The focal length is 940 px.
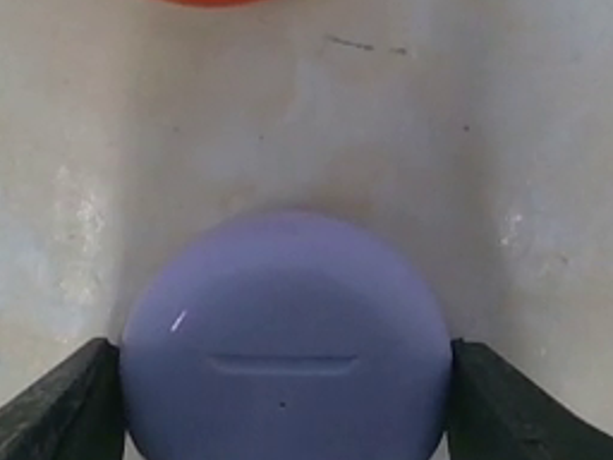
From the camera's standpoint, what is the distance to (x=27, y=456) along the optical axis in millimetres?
97

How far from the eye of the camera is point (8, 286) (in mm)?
149

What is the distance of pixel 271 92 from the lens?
14.3cm

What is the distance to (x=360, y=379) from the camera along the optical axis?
130mm

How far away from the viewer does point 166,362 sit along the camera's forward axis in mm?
130

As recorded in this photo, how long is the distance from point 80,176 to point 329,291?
1.76 inches

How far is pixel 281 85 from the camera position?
0.143 m

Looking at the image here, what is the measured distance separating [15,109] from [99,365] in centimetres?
4.2

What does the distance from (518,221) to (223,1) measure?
5.7cm

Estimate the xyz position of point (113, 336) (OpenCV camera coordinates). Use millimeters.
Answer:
(-31, 17, 151)

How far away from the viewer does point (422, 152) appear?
0.145 meters

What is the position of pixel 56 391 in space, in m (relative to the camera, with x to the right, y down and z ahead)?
(-0.031, 0.020, 0.117)

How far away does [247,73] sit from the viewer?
14.2cm

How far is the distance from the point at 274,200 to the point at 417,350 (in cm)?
3.4

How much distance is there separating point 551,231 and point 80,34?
7.9cm

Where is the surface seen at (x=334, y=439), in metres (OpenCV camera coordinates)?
(0.004, 0.029, 0.131)

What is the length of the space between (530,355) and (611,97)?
43 mm

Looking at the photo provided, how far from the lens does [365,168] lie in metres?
0.145
